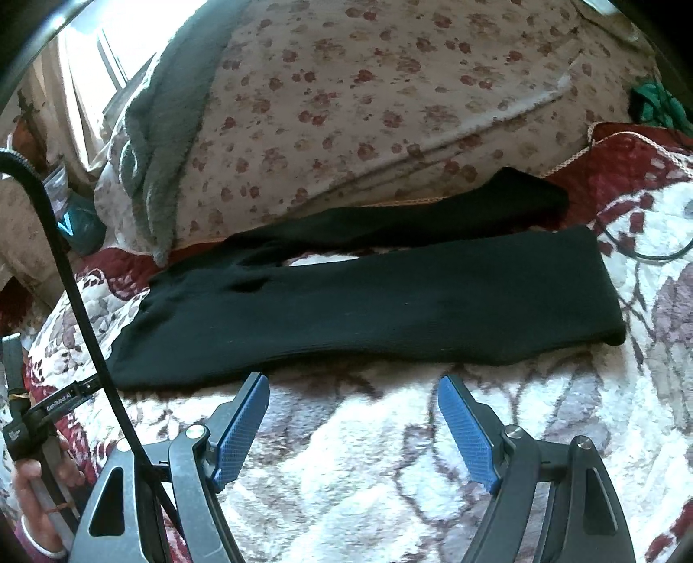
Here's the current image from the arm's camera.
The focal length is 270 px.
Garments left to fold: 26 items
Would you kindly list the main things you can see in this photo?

I can see a pair of black pants, a patterned blanket, a floral cover, a grey fluffy cloth, two gripper fingers, a black cable and part of a hand.

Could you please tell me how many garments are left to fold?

There are 26 items left to fold.

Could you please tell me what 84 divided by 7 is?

12

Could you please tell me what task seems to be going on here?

Handling or folding clothing

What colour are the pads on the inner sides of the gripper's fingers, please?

The pads on the gripper's fingers are blue.

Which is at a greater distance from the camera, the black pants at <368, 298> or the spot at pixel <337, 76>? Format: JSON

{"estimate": "spot at pixel <337, 76>"}

